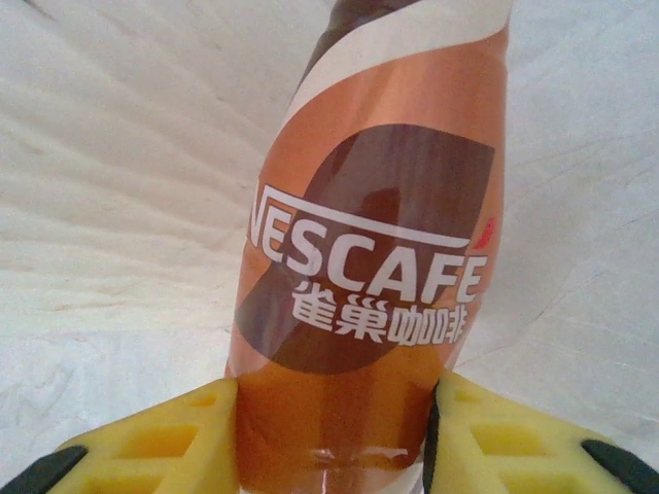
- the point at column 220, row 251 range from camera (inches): 5.8
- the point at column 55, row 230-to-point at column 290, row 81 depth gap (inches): 1.2
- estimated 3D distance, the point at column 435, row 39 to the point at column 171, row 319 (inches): 5.8
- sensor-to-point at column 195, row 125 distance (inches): 4.3
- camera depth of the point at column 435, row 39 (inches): 2.6
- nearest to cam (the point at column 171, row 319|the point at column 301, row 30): point at column 301, row 30
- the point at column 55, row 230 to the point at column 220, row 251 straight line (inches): 2.2
